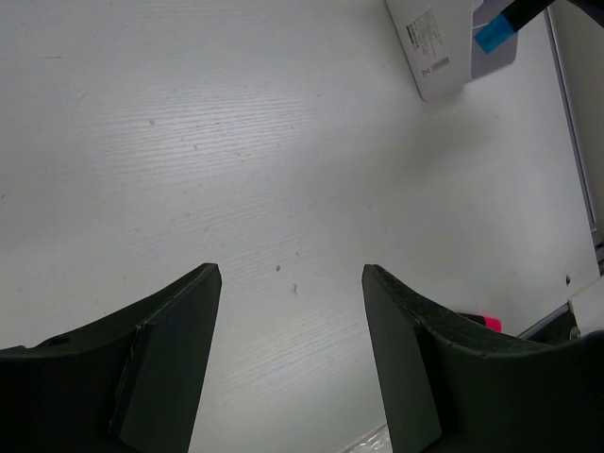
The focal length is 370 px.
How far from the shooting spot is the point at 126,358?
0.073 meters

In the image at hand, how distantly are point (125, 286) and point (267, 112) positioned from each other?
205 millimetres

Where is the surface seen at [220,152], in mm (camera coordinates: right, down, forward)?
(-77, -73, 339)

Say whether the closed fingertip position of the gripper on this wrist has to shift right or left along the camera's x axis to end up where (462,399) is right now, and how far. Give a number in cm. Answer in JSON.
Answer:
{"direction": "right", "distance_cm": 3.1}

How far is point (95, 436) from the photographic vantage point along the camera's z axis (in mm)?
66

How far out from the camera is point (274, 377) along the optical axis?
0.352 meters

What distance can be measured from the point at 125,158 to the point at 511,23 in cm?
38.9

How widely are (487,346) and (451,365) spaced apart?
1.0 cm

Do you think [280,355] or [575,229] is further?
[575,229]

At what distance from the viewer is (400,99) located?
44.2 centimetres

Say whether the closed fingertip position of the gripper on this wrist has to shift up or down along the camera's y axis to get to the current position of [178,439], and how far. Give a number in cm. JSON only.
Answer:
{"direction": "down", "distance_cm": 4.1}

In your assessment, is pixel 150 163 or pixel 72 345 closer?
pixel 72 345

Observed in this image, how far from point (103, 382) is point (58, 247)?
263mm

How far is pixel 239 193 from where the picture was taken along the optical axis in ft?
1.133

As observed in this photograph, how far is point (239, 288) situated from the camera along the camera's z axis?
341 millimetres

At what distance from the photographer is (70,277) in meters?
0.281

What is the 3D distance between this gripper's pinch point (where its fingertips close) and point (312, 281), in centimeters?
22.9

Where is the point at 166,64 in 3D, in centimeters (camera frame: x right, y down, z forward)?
(-12.1, -14.7, 32.1)

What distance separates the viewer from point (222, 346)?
0.331 m

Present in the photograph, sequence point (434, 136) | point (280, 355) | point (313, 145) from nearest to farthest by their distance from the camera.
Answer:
point (280, 355) < point (313, 145) < point (434, 136)

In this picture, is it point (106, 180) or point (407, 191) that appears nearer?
point (106, 180)

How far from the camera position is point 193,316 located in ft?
0.377

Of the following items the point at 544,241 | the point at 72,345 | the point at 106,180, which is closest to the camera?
the point at 72,345

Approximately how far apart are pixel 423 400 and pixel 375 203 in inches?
13.93

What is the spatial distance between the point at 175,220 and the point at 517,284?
474 mm

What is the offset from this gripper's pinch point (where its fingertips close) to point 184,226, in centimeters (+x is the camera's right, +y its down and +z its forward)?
(-9.9, -2.1, 17.2)

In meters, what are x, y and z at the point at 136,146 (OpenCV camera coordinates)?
(-0.141, -0.071, 0.307)
